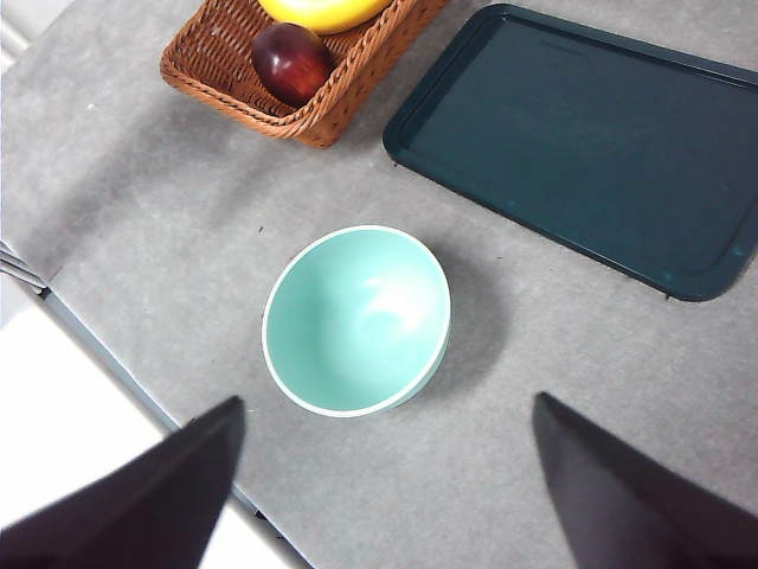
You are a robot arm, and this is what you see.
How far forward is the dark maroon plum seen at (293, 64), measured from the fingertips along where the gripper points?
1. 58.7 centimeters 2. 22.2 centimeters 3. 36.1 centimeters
3
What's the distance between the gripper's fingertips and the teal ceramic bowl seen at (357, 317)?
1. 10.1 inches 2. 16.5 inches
1
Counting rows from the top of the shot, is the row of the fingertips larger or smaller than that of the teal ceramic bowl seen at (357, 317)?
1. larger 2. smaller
1
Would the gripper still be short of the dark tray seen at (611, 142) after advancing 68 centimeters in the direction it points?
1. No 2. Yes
1
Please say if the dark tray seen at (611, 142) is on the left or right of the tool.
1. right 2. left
1
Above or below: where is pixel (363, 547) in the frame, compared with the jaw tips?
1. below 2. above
1
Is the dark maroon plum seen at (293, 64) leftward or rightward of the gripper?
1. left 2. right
1
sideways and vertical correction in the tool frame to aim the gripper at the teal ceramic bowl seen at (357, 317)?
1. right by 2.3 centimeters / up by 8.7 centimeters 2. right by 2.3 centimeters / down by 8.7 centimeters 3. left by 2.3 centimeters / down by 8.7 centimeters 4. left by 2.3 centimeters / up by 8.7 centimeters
3
